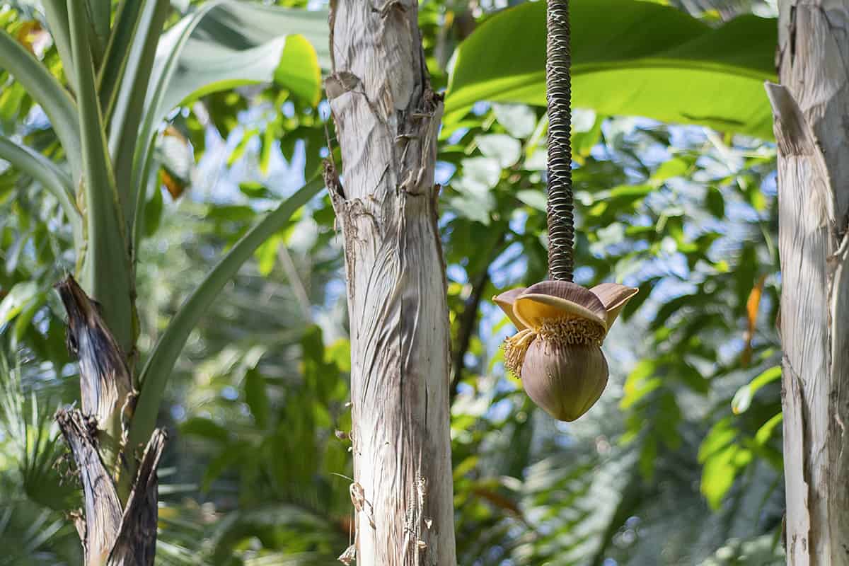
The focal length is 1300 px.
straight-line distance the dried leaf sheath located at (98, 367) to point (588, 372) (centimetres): 81
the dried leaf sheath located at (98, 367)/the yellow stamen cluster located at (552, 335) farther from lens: dried leaf sheath
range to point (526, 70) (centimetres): 229
